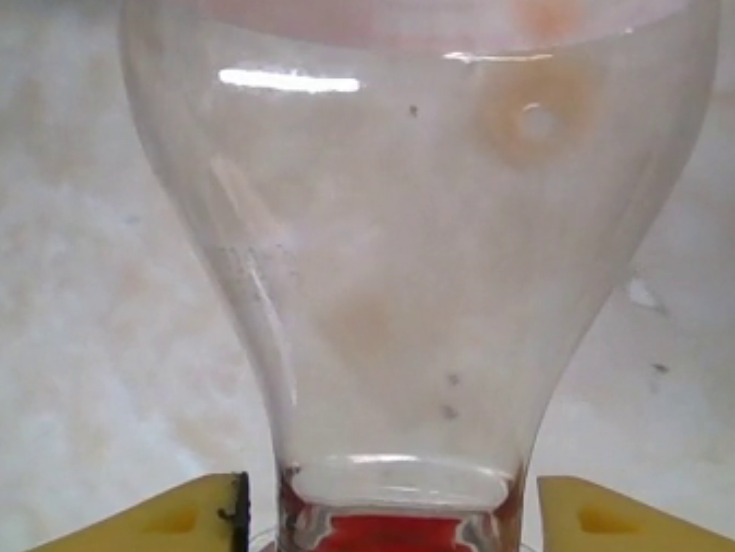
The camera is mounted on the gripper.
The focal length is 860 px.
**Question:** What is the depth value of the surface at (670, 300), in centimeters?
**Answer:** 18.5

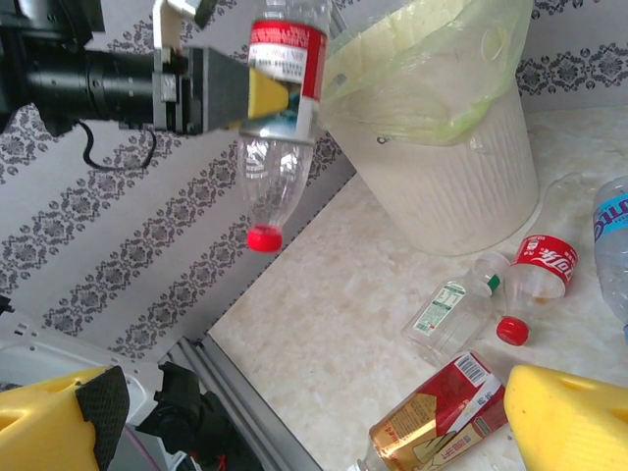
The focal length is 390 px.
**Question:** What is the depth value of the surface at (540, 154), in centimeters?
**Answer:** 62.9

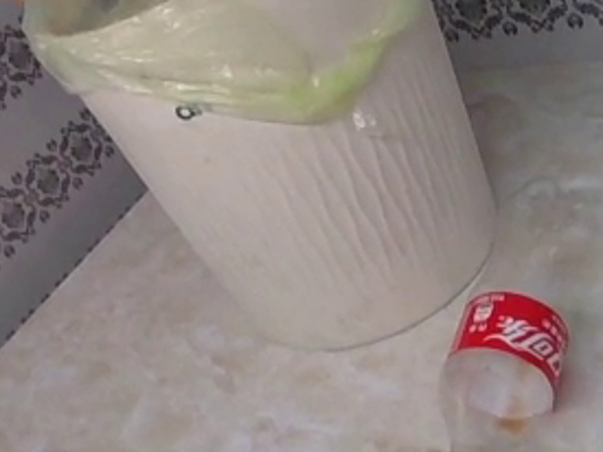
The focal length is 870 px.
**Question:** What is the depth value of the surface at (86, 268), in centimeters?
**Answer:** 90.9

